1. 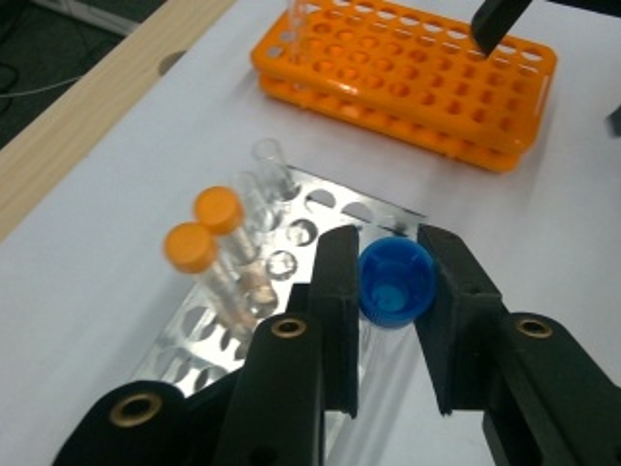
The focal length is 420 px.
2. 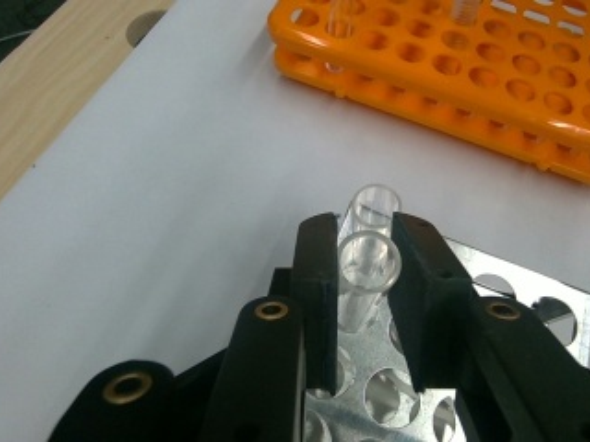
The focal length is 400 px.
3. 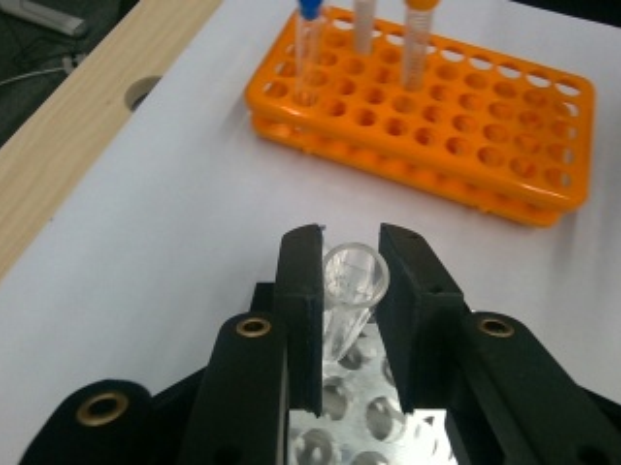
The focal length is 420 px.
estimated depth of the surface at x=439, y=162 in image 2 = 26 cm
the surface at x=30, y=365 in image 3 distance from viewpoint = 26 cm
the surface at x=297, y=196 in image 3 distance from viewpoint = 32 cm
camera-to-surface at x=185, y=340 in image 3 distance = 27 cm
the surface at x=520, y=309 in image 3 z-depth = 29 cm
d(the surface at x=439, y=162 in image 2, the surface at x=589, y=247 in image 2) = 10 cm
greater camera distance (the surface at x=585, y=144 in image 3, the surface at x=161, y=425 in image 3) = the surface at x=585, y=144 in image 3
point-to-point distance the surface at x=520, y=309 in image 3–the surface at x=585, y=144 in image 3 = 12 cm
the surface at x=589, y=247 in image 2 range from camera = 23 cm
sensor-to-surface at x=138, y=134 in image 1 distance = 39 cm
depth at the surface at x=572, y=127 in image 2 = 21 cm
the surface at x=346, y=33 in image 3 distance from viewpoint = 33 cm
